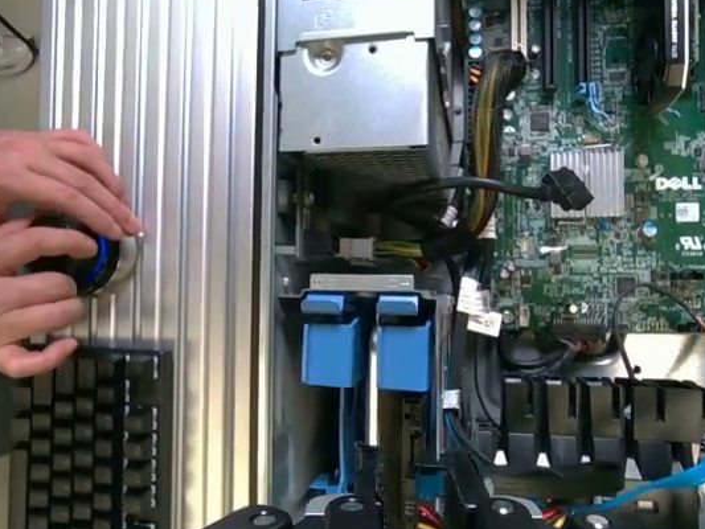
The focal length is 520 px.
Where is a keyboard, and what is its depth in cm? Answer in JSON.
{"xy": [89, 492], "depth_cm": 38.2}
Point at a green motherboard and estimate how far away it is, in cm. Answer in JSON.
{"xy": [665, 224], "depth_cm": 32.4}
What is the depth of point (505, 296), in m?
0.34
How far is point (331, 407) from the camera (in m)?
0.30
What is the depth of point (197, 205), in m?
0.41
